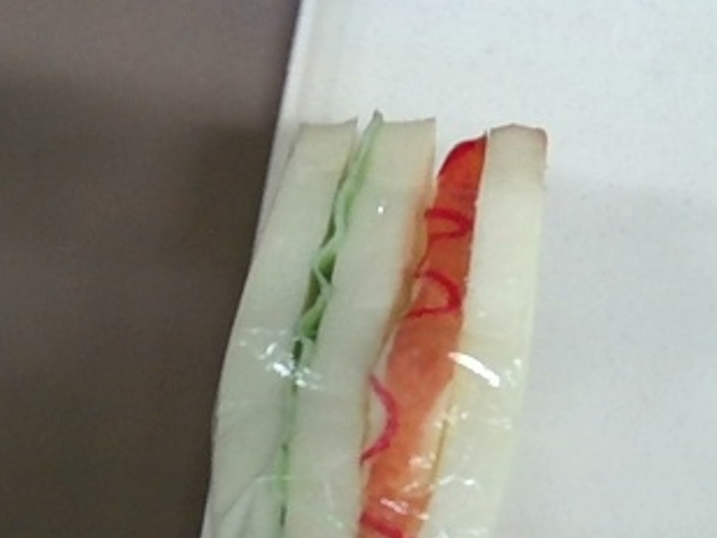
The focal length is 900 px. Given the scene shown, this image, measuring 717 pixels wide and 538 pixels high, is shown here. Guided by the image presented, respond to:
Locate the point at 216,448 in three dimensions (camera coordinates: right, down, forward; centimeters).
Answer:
(-2.4, 3.1, 15.3)

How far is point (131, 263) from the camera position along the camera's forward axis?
256 millimetres

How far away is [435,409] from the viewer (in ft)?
0.483

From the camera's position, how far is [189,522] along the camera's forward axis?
272 millimetres

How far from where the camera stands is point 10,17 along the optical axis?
0.798 feet

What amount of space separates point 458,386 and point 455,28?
12.1 cm

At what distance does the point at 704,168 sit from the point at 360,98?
0.097 meters

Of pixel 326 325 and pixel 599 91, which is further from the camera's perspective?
pixel 599 91

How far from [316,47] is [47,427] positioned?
13.2 cm

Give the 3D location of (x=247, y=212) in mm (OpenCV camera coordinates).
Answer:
(-29, -15, 252)

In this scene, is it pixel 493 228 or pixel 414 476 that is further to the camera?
pixel 493 228

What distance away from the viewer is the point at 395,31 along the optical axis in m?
0.238

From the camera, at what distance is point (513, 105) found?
24.2 centimetres

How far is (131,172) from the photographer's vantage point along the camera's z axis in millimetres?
251

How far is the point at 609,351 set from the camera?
25.7 centimetres

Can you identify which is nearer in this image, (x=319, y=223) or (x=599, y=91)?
(x=319, y=223)

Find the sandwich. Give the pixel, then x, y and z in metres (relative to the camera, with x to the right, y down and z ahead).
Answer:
(388, 395), at (0.005, 0.021, 0.149)

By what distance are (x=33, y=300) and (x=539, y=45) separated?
0.504ft
